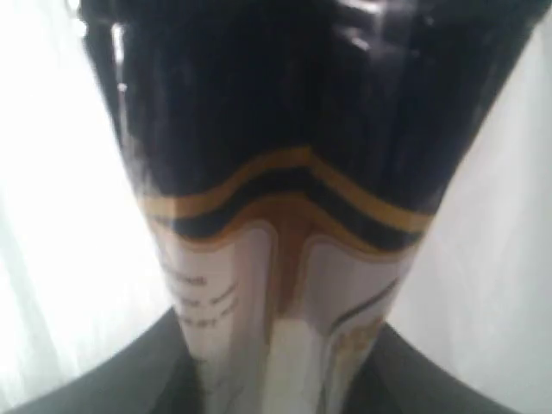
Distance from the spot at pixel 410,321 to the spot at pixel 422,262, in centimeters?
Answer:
Somewhere around 9.3 cm.
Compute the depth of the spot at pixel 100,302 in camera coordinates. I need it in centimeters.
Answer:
The depth is 61.8 cm.
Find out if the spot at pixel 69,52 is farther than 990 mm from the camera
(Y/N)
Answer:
N
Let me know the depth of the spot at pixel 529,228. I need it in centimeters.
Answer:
55.8 cm or so.
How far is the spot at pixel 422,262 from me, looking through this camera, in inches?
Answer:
Somewhere near 24.0 in.
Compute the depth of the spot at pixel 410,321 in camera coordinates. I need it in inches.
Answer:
24.9 in.
